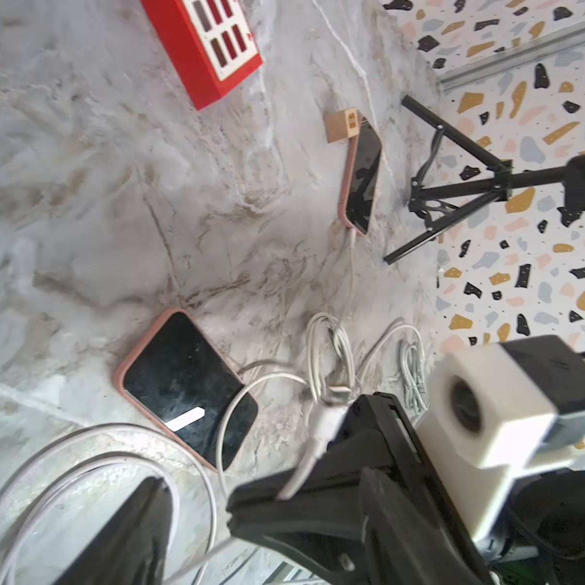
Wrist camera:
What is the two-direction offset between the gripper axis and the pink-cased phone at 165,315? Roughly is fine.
8 centimeters to the left / 3 centimeters down.
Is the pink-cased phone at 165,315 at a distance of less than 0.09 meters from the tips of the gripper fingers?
No.
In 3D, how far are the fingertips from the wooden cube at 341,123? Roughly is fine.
40 centimeters.
